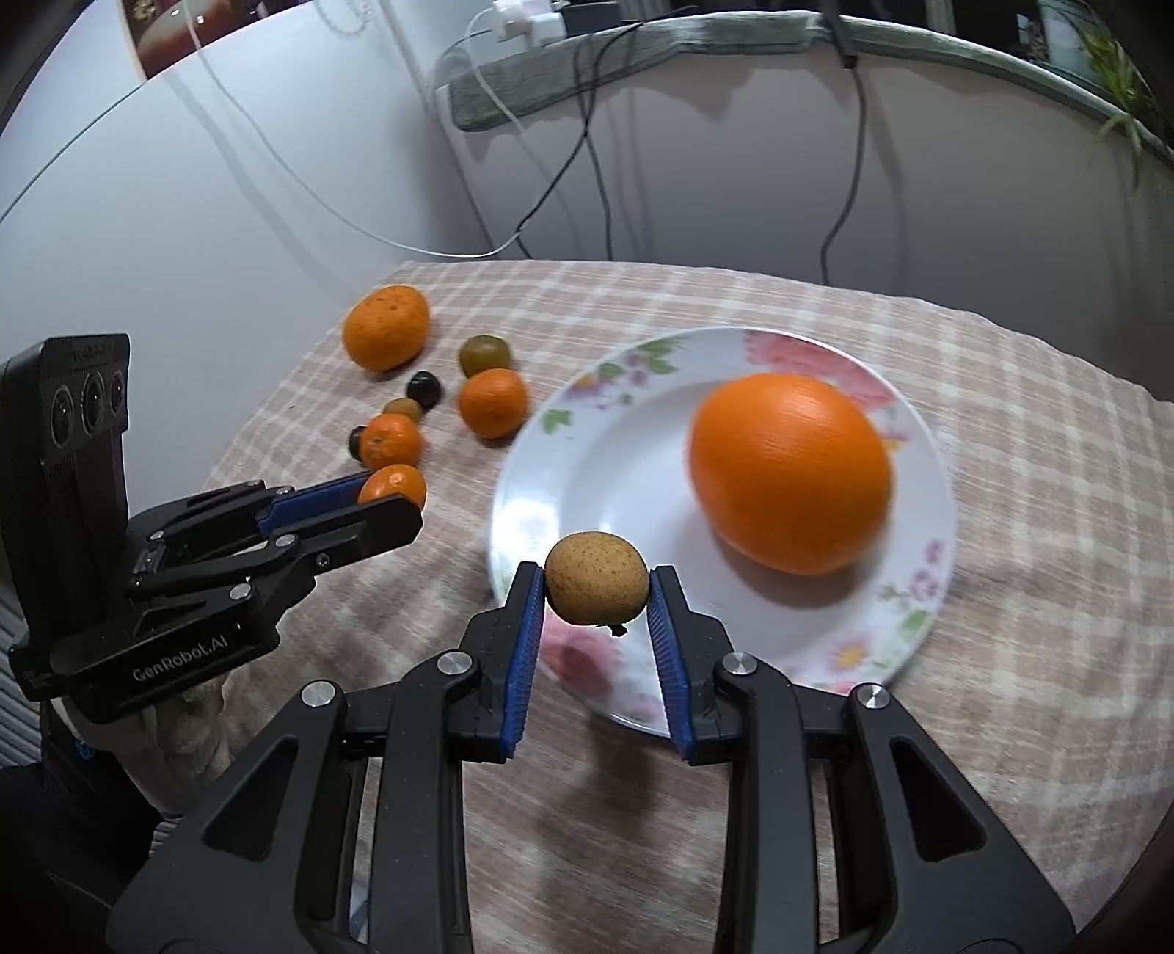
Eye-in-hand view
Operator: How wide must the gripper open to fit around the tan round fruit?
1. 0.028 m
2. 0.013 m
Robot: 1
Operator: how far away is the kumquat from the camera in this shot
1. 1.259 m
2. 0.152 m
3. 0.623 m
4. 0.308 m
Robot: 2
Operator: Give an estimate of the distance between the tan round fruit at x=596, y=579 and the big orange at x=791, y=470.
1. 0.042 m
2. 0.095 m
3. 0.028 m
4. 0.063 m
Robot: 4
